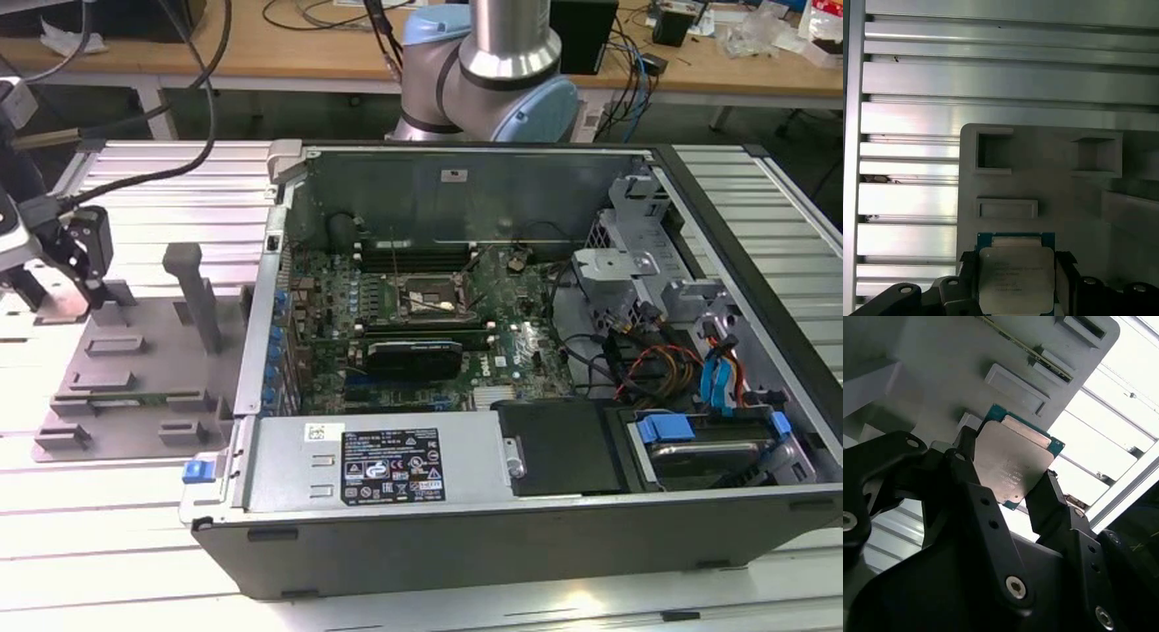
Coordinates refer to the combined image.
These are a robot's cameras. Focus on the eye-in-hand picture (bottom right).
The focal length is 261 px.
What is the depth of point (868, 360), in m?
0.220
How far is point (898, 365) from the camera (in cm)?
21.9
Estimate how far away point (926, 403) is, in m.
0.236
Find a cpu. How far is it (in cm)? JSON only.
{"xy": [1013, 458], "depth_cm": 13.9}
